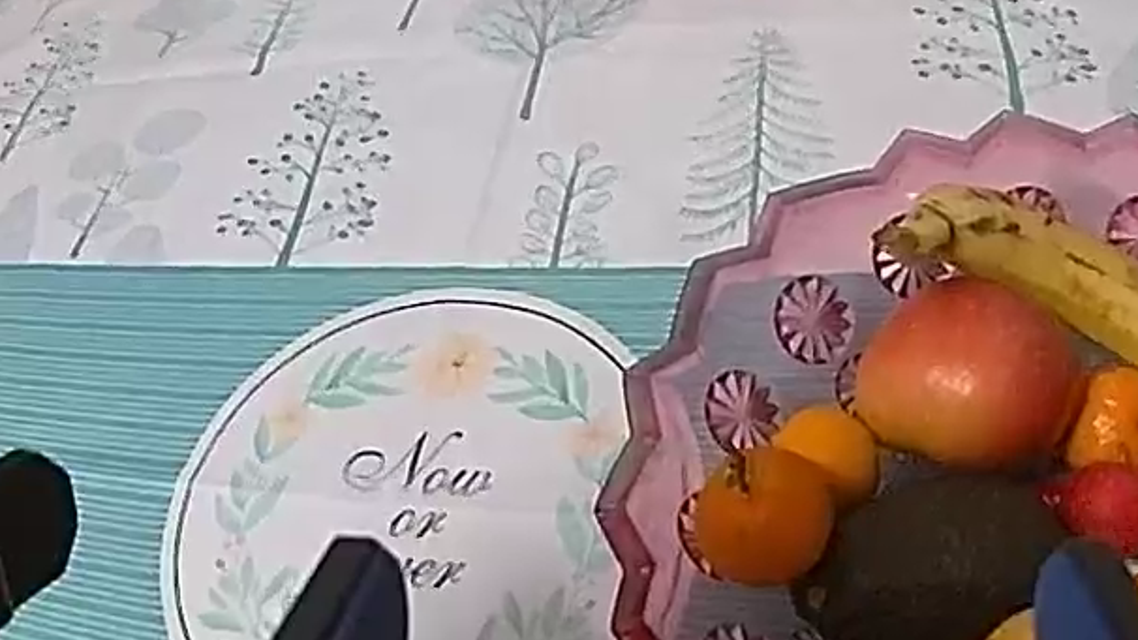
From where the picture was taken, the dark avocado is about 30.6 cm away.
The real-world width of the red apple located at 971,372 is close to 6.3 cm.
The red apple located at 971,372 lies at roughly 32.8 cm from the camera.
